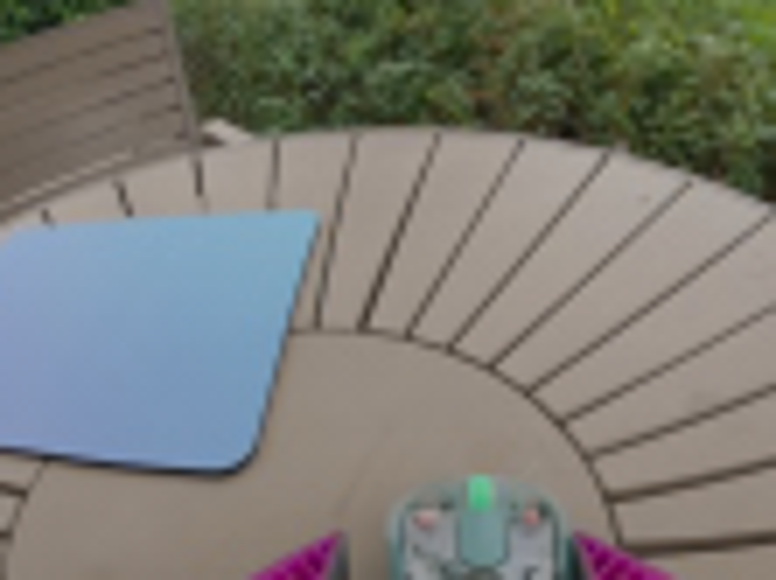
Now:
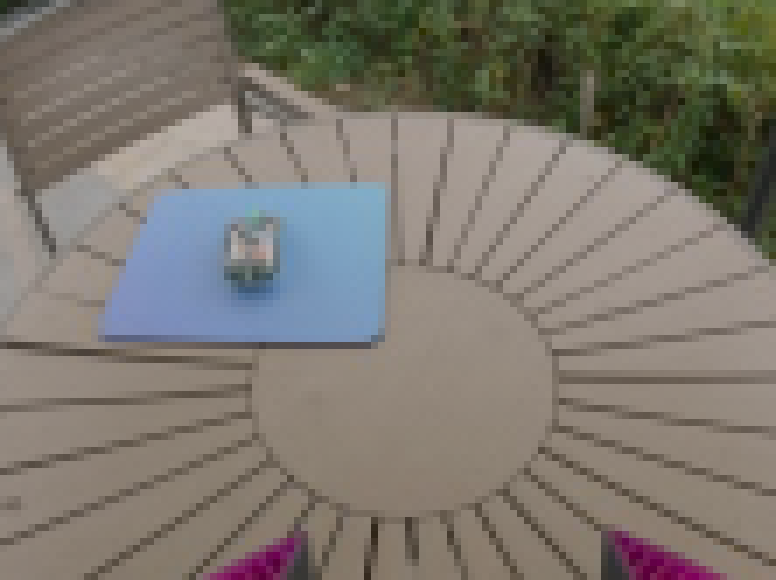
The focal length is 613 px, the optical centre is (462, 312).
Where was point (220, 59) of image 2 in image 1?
[178, 108]
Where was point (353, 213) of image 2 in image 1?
[258, 251]
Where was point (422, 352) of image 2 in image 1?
[332, 497]
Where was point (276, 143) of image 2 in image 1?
[185, 169]
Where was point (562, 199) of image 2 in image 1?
[607, 232]
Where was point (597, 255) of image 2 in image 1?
[676, 312]
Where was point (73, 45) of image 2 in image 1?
[9, 85]
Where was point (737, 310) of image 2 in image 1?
out of view
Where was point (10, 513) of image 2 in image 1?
out of view
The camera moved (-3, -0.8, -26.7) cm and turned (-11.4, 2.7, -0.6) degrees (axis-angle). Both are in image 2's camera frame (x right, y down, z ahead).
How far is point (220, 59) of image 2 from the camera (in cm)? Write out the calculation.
Same point in image 1: (178, 108)
Lens distortion: too large to triangulate
Estimated depth: about 104.8 cm
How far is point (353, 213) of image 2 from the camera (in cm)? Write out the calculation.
Same point in image 1: (258, 251)
Lens distortion: too large to triangulate
Estimated depth: about 60.5 cm
